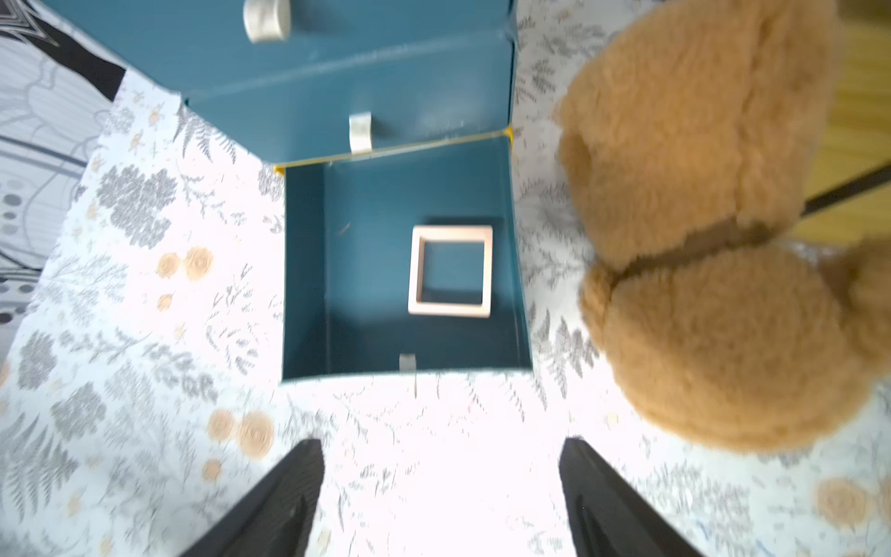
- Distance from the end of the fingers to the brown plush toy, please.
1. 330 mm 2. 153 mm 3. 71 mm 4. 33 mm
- 2
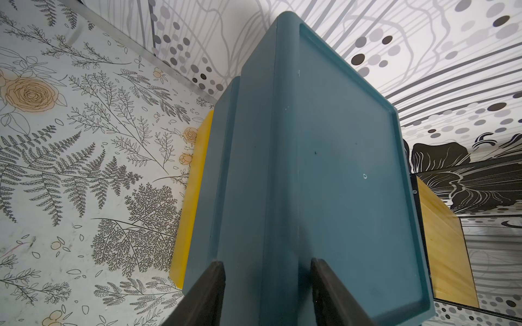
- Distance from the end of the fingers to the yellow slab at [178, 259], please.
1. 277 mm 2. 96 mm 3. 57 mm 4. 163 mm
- 4
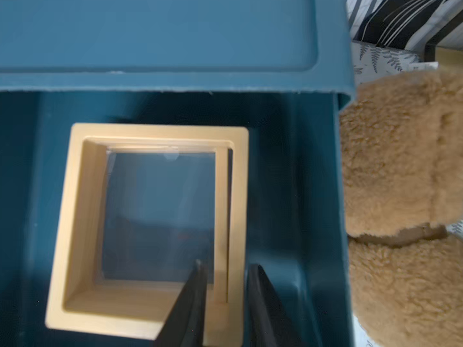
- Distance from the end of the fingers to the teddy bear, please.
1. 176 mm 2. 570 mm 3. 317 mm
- 1
